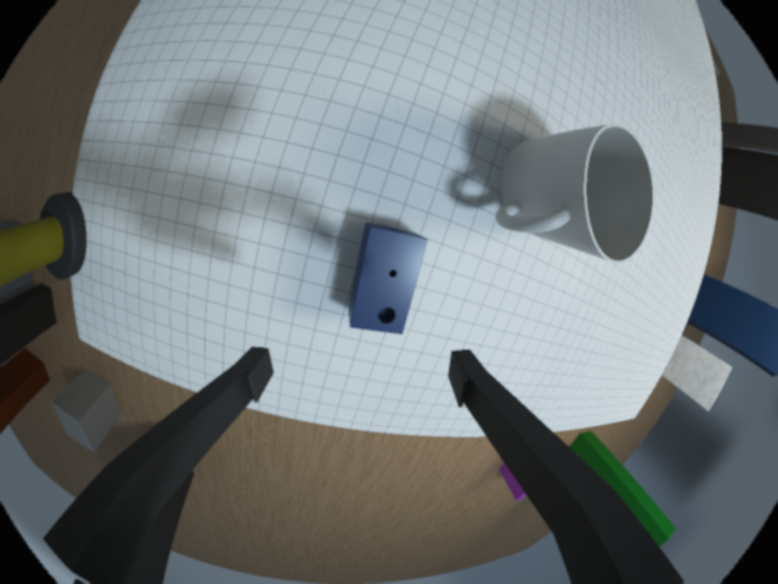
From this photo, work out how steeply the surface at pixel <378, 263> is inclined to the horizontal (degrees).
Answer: 0 deg
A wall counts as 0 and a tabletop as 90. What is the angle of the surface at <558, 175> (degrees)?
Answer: 0 deg
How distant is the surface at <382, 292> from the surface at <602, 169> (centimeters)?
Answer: 21 cm
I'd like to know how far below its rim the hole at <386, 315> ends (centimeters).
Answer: 1 cm
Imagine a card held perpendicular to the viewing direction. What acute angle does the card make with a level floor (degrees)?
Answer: 22 deg
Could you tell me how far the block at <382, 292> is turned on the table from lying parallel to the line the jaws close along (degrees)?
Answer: 78 deg
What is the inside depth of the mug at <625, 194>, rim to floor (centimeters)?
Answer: 9 cm
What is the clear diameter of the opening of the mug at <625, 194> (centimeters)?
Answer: 9 cm
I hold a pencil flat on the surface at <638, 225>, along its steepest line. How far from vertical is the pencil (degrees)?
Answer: 0 deg
